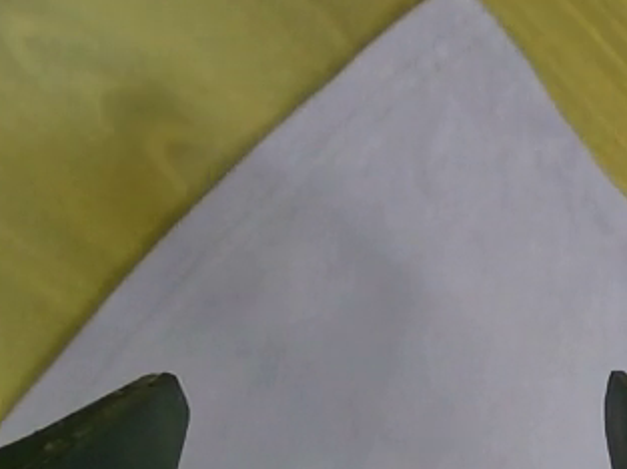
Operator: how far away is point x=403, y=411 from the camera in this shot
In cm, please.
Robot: About 26.7cm
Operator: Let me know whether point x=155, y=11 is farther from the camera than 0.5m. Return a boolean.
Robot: False
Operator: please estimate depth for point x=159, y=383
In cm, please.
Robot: About 14.4cm
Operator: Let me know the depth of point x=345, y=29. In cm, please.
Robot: About 24.8cm
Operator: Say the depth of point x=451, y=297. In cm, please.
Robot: About 26.6cm
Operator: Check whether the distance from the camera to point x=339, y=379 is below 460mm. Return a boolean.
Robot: True
